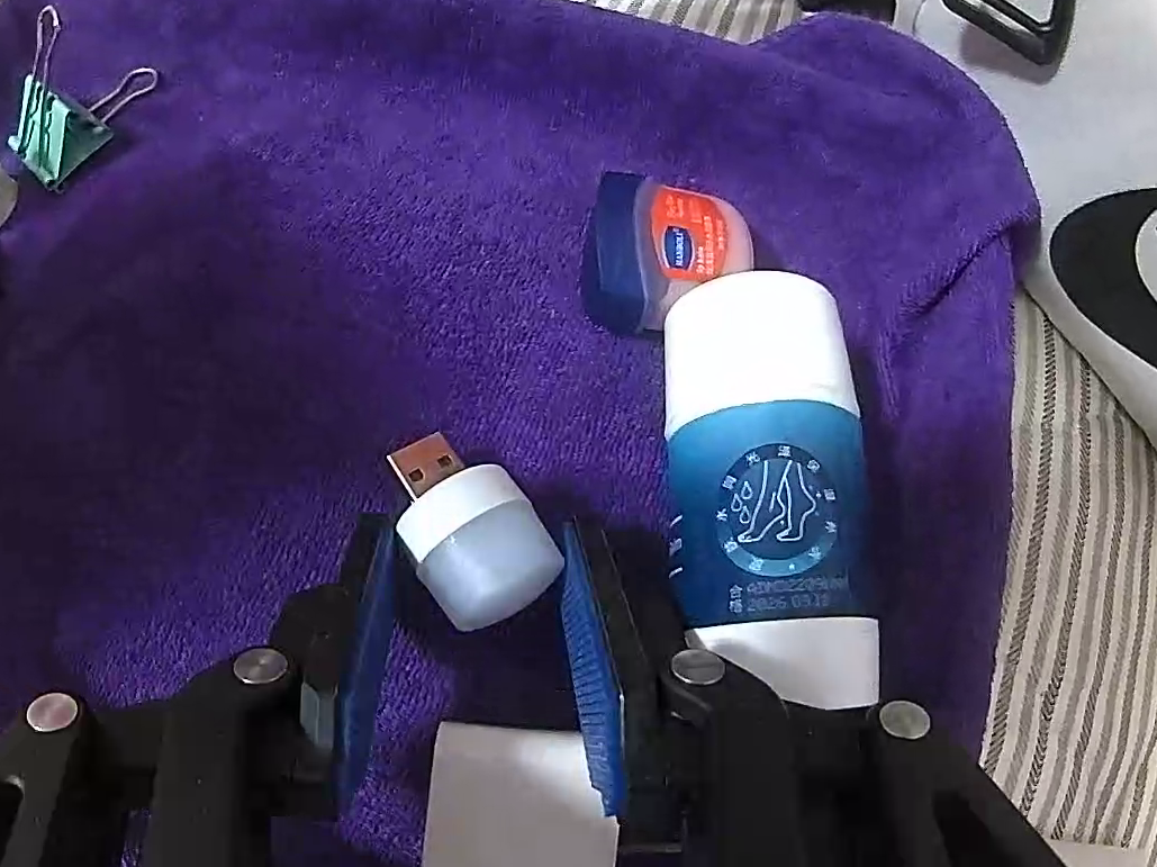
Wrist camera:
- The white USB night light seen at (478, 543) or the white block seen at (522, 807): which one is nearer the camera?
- The white block.
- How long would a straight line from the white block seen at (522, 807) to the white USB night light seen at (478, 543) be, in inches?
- 1.7 inches.
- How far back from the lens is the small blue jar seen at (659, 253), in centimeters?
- 13.6 centimeters.
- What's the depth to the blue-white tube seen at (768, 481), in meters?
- 0.097 meters.
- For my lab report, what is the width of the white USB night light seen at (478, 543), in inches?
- 0.8 inches.
